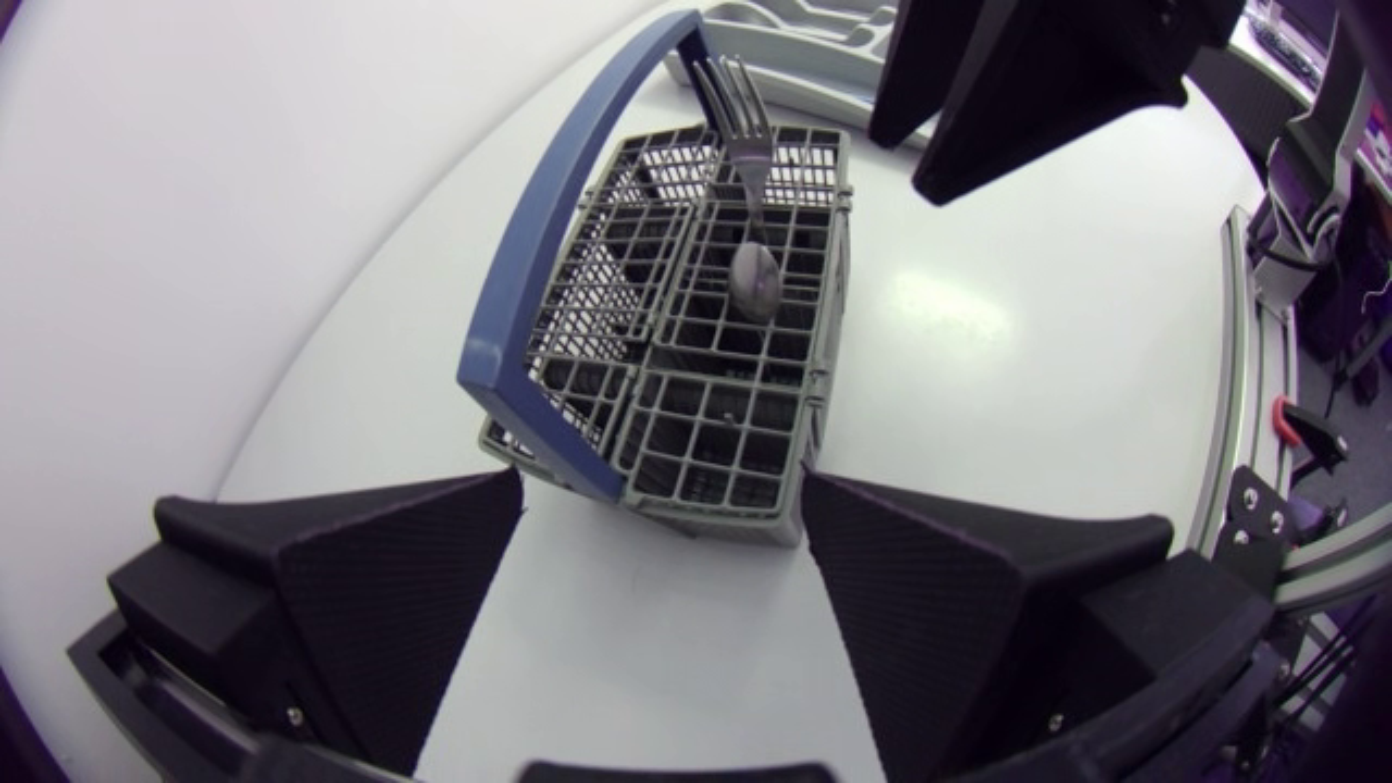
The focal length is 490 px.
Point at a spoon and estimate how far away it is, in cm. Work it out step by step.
Location: (755, 281)
Endpoints: (755, 242), (755, 322)
Apparent size = 322 − 242 = 80 px
Real size ≈ 3.5 cm
Distance = focal length × real size ÷ apparent size = 490 × 3.5 ÷ 80 = 21.4 cm
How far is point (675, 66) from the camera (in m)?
0.49
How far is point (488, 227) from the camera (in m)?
0.51
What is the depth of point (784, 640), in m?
0.24
